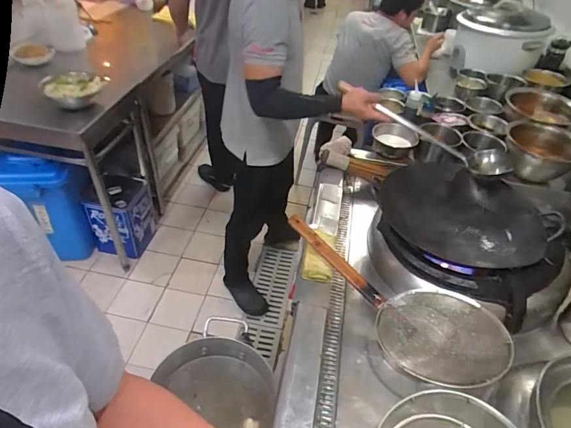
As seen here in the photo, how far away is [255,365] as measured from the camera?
1.02 m

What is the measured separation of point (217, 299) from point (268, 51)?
3.854ft

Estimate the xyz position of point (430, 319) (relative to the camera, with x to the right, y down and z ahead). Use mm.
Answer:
(354, 258, 936)

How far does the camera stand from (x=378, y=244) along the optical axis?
3.729 feet

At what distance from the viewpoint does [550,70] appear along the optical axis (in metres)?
1.68

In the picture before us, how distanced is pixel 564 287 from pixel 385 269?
448 millimetres

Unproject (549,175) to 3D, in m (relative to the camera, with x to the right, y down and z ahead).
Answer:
(0.909, -0.131, 1.317)

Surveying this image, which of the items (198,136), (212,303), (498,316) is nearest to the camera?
(498,316)

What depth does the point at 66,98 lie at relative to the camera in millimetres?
1379

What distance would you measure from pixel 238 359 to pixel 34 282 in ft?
2.81

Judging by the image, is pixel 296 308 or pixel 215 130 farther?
pixel 215 130

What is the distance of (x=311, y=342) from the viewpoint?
85.9 cm

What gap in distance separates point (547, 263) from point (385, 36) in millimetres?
1265

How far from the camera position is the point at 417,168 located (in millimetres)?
1199

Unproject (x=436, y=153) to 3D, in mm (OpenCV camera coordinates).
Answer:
(539, -215, 1364)

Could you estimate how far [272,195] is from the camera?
193.6 cm

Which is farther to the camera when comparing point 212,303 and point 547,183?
point 212,303

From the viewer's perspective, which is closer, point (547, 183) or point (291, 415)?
point (291, 415)

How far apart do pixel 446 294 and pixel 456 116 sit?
2.734ft

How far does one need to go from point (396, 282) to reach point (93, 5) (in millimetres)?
2459

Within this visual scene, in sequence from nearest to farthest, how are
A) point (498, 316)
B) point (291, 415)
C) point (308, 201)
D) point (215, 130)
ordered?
point (291, 415) → point (498, 316) → point (215, 130) → point (308, 201)

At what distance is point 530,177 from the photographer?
1339mm

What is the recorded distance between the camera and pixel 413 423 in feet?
2.37
